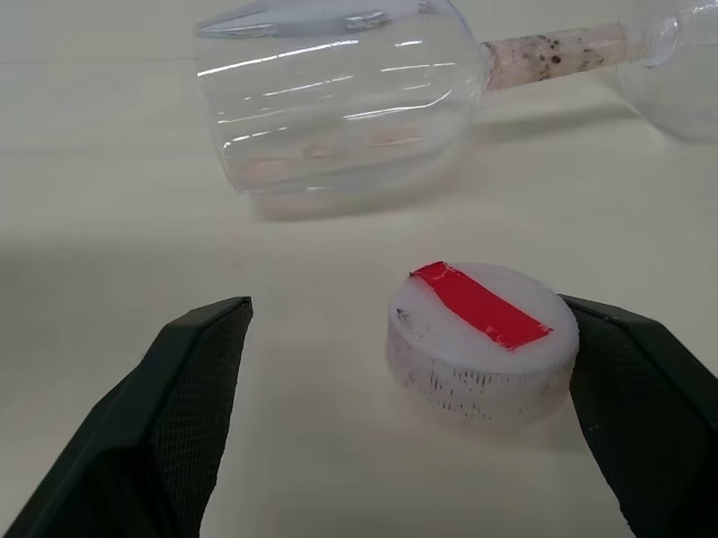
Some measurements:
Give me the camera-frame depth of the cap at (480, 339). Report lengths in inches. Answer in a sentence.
Seen from the camera, the cap at (480, 339) lies at a depth of 3.2 inches.
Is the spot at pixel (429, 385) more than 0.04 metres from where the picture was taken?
yes
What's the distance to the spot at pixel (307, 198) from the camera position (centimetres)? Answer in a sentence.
In camera coordinates, the spot at pixel (307, 198) has a depth of 18.7 centimetres.
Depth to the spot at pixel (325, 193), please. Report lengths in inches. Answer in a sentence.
The distance from the camera to the spot at pixel (325, 193) is 7.4 inches.
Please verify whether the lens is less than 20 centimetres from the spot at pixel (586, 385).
yes
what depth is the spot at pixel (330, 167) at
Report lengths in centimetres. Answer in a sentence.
The camera sees the spot at pixel (330, 167) at a depth of 17.1 centimetres.
